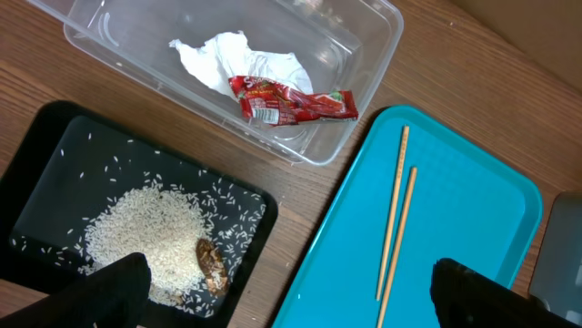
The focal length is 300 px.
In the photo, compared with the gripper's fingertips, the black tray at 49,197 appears higher.
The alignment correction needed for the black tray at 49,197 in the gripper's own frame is 271 millimeters left and 104 millimeters down.
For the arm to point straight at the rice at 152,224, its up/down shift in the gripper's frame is 143 millimeters down.
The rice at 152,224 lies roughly 302 millimeters from the fingertips.
